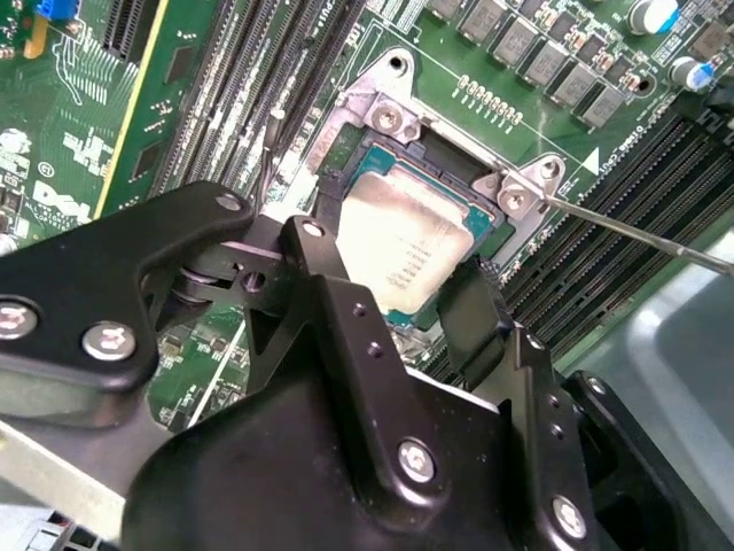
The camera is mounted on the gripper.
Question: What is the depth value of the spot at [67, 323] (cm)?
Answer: around 6.0 centimetres

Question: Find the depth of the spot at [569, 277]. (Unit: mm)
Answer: around 157 millimetres

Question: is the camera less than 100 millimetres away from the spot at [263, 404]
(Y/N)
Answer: Y

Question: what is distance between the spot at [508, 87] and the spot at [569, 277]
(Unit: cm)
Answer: around 6.8 centimetres

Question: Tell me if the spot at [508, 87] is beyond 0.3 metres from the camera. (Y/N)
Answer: N

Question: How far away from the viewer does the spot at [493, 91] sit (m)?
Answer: around 0.128 metres

